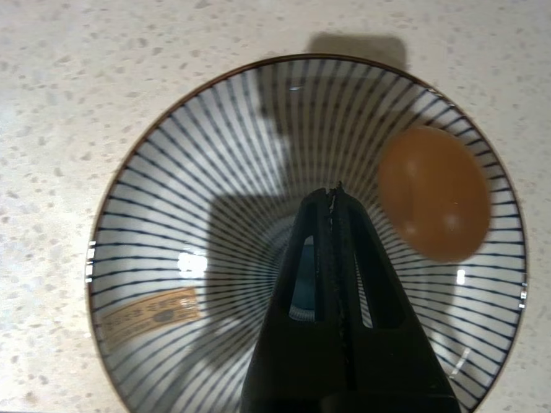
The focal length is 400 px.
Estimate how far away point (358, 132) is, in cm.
17.5
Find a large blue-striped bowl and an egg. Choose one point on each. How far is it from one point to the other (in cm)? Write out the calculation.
Large blue-striped bowl: pixel (279, 132), depth ~ 17.2 cm
Egg: pixel (430, 177), depth ~ 15.7 cm
Offset in the image plane ~ 6.4 cm
Depth offset = 17.2 - 15.7 = 1.5 cm
Distance = sqrt(offset in the image plane**2 + depth offset**2) = sqrt(6.4**2 + 1.5**2) = 6.6 cm
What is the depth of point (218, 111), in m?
0.159
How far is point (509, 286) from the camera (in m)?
0.177
